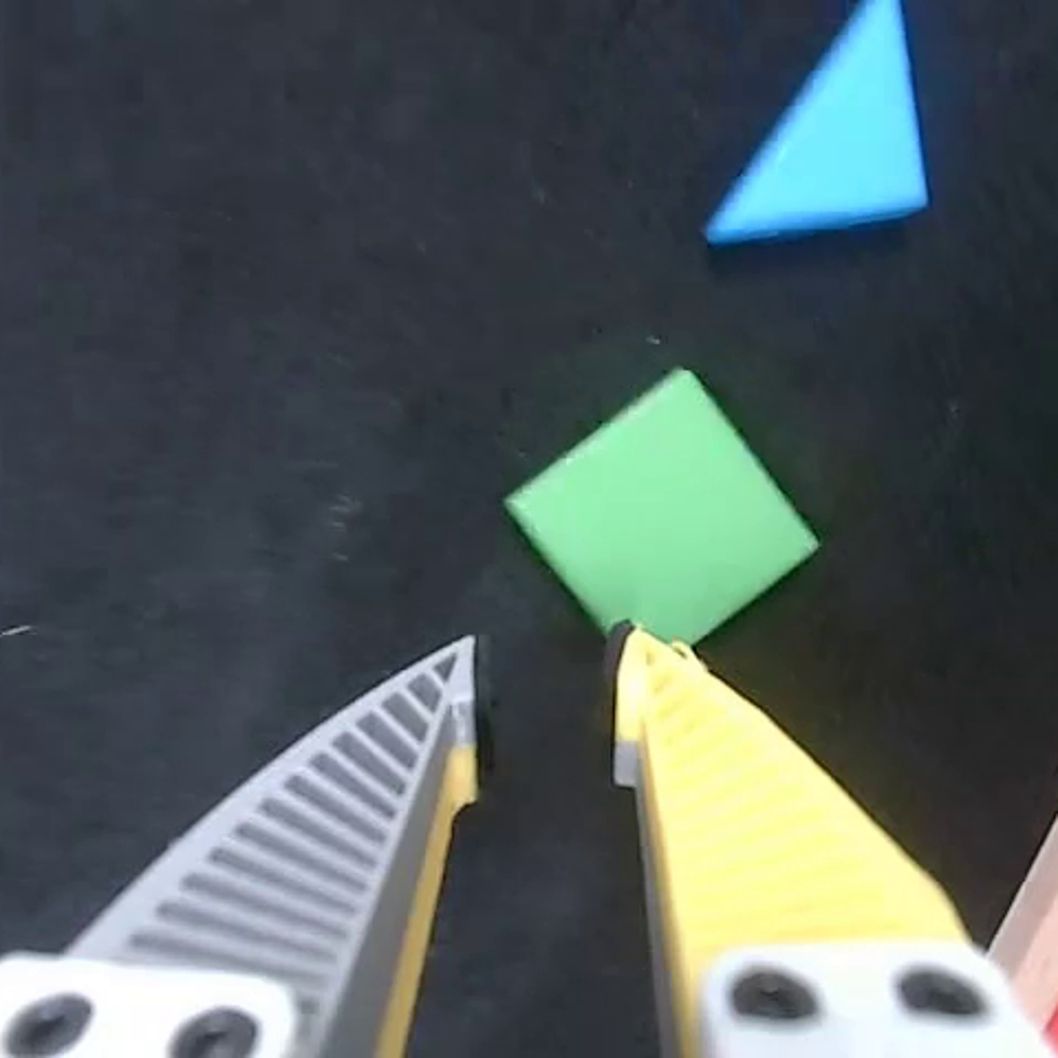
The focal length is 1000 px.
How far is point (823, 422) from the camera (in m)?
0.17
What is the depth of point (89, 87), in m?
0.15
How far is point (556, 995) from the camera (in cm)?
16.5
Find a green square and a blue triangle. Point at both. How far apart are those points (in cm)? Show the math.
Green square: at (666, 505), depth ~ 15.3 cm
Blue triangle: at (834, 142), depth ~ 15.5 cm
Difference across the image ~ 6.2 cm
Depth difference = 15.5 - 15.3 = 0.2 cm
Total distance = sqrt(difference across the image**2 + depth difference**2) = sqrt(6.2**2 + 0.2**2) = 6.2 cm
